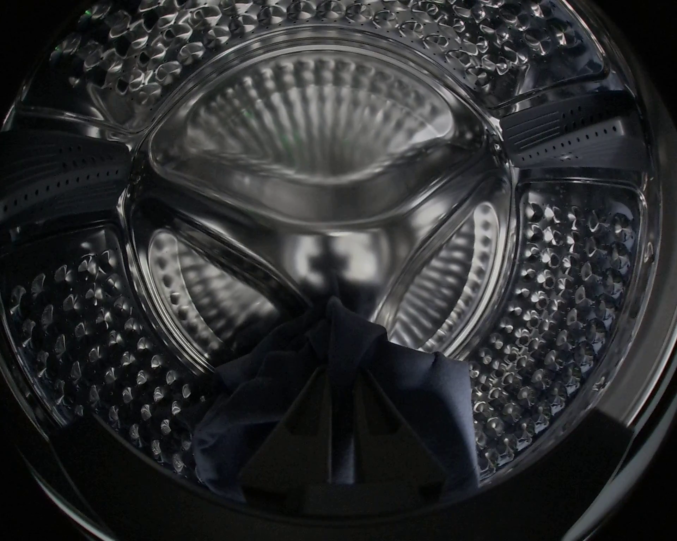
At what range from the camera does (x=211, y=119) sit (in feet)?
0.408

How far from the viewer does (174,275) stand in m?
0.169

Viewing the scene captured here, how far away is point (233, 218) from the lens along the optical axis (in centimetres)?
14.9

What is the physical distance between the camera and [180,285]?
17.2 centimetres

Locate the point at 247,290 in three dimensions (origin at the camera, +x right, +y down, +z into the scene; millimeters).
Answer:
(-96, 22, 181)

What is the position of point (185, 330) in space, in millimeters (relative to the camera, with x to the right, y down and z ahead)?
(-175, 70, 167)

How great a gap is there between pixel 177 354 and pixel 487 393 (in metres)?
0.441

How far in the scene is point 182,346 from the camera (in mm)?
165

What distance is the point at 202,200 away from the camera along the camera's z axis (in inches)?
5.64

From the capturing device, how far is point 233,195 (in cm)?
14.5

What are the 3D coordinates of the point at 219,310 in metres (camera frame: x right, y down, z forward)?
(-0.136, 0.047, 0.185)

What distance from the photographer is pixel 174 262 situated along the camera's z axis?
168 mm

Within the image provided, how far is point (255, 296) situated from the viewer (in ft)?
0.601
